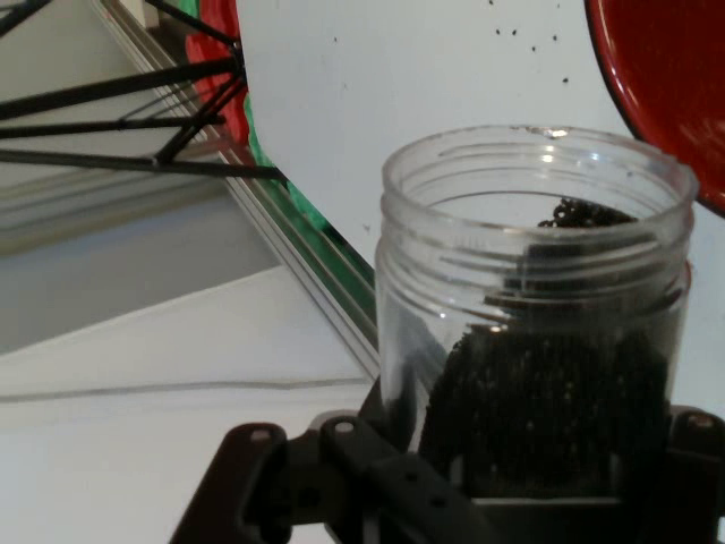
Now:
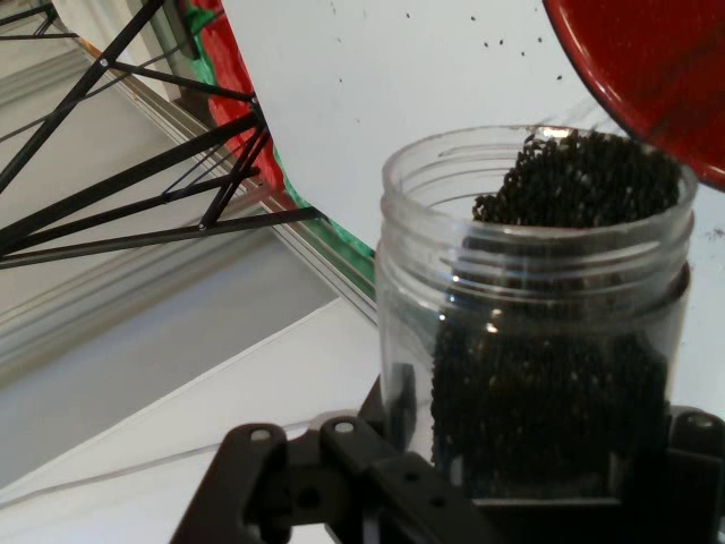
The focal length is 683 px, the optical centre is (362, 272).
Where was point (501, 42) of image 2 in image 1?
[514, 32]
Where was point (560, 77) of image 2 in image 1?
[566, 80]
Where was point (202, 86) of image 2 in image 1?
[183, 16]
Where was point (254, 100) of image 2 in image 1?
[236, 45]
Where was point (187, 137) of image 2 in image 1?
[153, 68]
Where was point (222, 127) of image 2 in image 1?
[194, 65]
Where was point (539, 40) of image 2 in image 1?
[554, 38]
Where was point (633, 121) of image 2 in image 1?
[645, 127]
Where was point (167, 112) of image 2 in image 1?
[137, 38]
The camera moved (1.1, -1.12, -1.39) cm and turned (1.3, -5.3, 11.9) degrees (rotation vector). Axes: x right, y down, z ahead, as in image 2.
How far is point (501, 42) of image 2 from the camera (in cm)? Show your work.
In image 1: (514, 32)
Lens distortion: small
Without the rotation = (514, 32) rotated by (-1.3, 5.3, -11.9) degrees = (527, 11)
Shift in y = 11 − 42 = -31 px
Pixels from centre = 11 − 272 = -261 px
Depth = (focal length × move down − pixels from centre × move ahead) ÷ shift = (683 × (-1.12) − (-261) × (-1.39)) ÷ (-31) = (-764.96 − 362.79) ÷ (-31) = -1127.75 ÷ (-31) = 36.4 cm
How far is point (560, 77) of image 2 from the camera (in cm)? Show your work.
In image 1: (566, 80)
Lens distortion: small
Without the rotation = (566, 80) rotated by (-1.3, 5.3, -11.9) degrees = (591, 46)
Shift in x = 591 − 560 = 31 px
Pixels from centre = 591 − 362 = 229 px
Depth = (focal length × move right − pixels from centre × move ahead) ÷ shift = (683 × 1.1 − 229 × (-1.39)) ÷ 31 = (751.3 − (-318.31)) ÷ 31 = 1069.61 ÷ 31 = 34.5 cm
